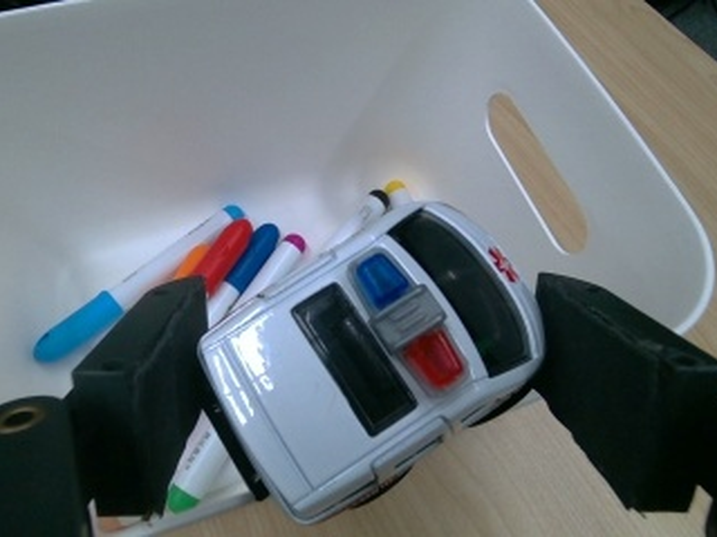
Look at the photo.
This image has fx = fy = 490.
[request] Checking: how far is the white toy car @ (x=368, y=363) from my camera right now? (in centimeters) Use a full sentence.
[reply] The camera is separated from the white toy car @ (x=368, y=363) by 7.9 cm.
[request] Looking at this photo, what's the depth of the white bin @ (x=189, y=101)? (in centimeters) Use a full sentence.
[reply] The white bin @ (x=189, y=101) appears at a camera distance of 23.2 cm.
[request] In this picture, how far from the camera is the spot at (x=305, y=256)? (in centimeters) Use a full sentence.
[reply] The distance from the camera to the spot at (x=305, y=256) is 29.6 cm.
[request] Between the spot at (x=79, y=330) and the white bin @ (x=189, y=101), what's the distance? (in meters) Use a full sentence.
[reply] The spot at (x=79, y=330) and the white bin @ (x=189, y=101) are 0.131 m apart.
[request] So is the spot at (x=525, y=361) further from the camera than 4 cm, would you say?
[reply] yes
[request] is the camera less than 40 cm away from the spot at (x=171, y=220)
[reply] yes
